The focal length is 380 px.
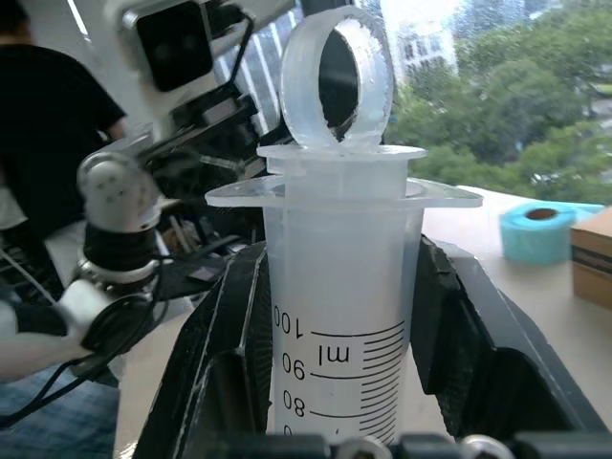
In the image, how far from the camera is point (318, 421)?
0.087m

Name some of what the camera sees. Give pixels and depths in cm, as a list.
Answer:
- blue tape roll [536, 232]: 44.1 cm

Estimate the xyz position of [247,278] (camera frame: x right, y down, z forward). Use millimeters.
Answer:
(-11, 10, 77)

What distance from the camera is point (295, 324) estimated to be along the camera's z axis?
0.269 ft

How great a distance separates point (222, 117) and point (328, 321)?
0.149 metres

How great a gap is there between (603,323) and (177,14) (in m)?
0.427

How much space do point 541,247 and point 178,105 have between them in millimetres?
437

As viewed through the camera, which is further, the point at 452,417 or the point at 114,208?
the point at 114,208

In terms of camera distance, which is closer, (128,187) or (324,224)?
(324,224)

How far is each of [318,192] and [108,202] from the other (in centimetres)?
25.7

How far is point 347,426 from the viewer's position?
86 mm

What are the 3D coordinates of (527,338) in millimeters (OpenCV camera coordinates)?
(36, 18, 60)

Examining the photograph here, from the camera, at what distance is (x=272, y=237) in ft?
0.271

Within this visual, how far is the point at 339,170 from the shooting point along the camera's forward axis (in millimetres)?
71

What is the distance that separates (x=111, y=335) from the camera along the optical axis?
0.337m

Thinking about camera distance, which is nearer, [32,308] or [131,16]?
[131,16]

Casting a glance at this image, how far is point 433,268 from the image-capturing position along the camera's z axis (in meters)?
0.075

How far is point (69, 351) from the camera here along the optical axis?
327mm
